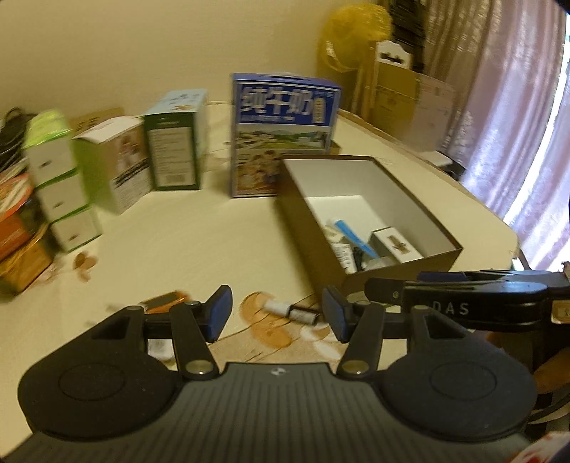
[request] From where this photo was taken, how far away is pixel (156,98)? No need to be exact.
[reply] 1045 millimetres
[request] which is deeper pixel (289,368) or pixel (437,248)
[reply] pixel (437,248)
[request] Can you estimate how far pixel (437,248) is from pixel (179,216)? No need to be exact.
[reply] 537 millimetres
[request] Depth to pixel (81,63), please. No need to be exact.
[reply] 735 millimetres
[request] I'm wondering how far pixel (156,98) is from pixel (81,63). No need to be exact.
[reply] 423 millimetres
